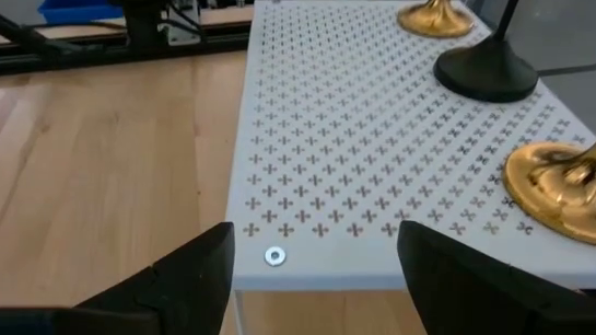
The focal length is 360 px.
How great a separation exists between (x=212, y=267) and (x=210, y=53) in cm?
55.1

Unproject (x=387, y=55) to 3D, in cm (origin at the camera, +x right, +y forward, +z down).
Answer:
(7.2, 29.0, -9.0)

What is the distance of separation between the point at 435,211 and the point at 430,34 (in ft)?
0.661

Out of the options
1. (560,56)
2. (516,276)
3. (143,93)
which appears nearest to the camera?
(516,276)

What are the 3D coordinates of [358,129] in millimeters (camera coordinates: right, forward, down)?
(36, 219, -23)

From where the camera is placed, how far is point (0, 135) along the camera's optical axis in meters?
0.416

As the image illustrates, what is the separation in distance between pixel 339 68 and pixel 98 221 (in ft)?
0.858

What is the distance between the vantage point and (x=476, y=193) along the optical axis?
0.599 feet

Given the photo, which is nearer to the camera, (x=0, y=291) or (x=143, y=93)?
(x=0, y=291)

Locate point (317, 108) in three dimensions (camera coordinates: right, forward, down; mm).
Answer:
(12, 233, -38)

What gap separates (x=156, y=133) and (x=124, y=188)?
3.68 inches

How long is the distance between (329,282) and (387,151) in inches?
3.50

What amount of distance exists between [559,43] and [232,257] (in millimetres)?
3091

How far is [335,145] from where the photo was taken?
0.206 metres

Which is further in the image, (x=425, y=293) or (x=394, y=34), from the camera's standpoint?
(x=394, y=34)

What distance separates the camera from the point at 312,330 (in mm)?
263

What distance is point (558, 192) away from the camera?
0.170 meters

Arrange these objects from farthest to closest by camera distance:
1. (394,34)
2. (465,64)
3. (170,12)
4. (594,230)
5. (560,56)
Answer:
(560,56) > (170,12) > (394,34) > (465,64) > (594,230)

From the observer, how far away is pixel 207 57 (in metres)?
0.569

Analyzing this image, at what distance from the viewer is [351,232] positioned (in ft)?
0.532

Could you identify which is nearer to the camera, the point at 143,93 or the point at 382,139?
the point at 382,139

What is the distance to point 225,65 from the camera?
55.4cm

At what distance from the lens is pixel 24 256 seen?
0.296 meters
